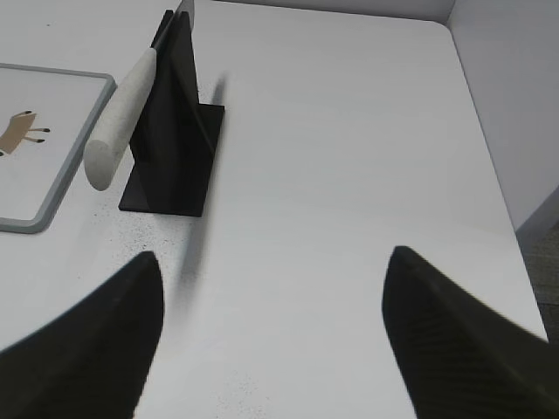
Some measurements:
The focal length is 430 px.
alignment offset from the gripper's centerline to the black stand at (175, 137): 8.9 centimeters to the left / 4.5 centimeters down
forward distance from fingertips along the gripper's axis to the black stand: 28.8 centimeters
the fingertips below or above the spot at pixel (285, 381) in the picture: above
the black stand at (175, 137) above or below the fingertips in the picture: above
